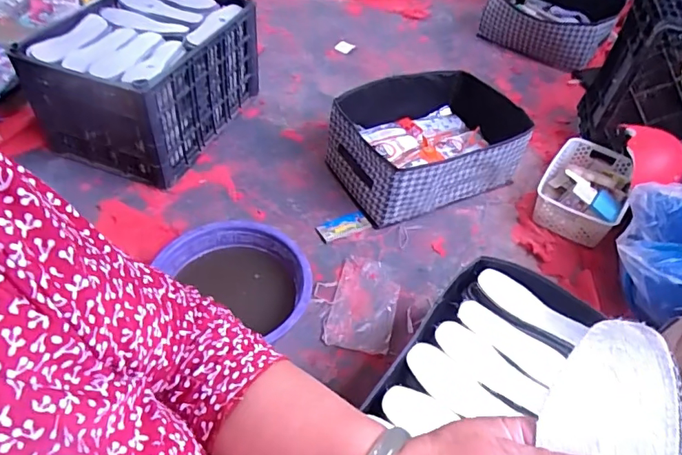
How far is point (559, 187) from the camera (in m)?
1.20
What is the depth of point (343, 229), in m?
1.16
